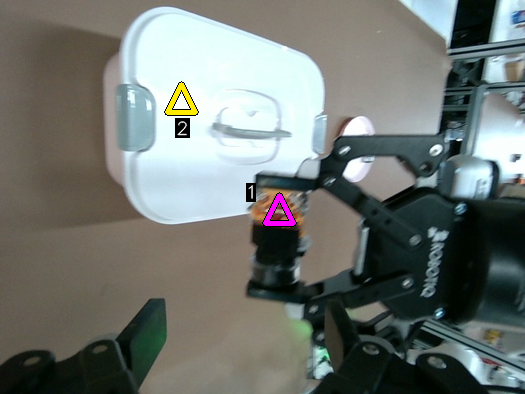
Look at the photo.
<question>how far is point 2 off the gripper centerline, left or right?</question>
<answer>0.082 m to the left</answer>
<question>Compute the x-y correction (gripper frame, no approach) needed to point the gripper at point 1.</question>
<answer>0.018 m to the right / 0.057 m up</answer>
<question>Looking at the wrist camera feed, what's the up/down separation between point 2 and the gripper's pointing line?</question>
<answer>0.158 m up</answer>
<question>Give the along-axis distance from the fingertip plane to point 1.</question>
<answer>0.010 m</answer>
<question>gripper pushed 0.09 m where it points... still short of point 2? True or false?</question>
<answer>true</answer>
